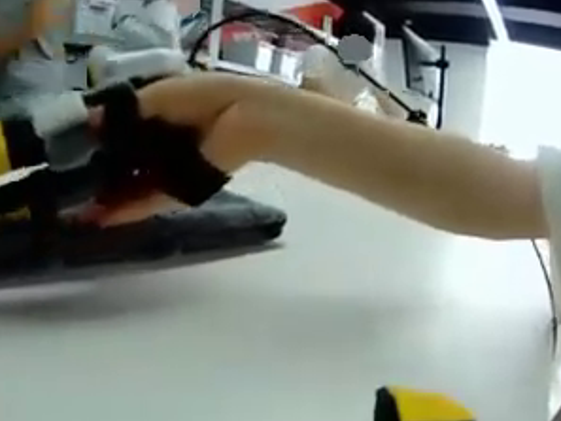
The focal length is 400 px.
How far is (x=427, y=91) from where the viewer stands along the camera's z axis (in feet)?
7.758

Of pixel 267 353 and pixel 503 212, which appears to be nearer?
pixel 267 353

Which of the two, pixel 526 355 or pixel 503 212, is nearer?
pixel 526 355

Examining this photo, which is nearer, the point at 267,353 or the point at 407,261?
the point at 267,353

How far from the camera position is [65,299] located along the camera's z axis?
23.5cm

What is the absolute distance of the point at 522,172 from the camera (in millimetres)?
288

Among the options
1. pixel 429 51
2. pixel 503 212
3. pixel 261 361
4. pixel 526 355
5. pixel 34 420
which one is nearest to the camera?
pixel 34 420

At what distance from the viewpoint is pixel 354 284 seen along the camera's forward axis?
1.149ft

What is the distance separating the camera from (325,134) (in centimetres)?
26.9

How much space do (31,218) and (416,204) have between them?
0.936 feet

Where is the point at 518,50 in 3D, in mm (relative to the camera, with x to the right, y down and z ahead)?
(3744, -2360, 4917)

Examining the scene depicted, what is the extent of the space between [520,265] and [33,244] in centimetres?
57.7

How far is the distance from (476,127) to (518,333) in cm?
608.6

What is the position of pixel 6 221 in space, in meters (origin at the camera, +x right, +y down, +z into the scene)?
(-0.199, 0.008, 0.242)

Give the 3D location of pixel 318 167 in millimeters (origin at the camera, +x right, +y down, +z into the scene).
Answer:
(27, -30, 277)

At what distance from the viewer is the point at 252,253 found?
386 millimetres

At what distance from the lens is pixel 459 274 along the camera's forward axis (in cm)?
41.3

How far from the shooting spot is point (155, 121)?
0.257 meters

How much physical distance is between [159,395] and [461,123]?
638.1 cm

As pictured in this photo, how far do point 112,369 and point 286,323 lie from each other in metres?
0.122

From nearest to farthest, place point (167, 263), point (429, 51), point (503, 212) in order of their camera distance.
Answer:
point (503, 212)
point (167, 263)
point (429, 51)

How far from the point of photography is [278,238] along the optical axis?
0.446m

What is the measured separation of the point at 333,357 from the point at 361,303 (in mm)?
89
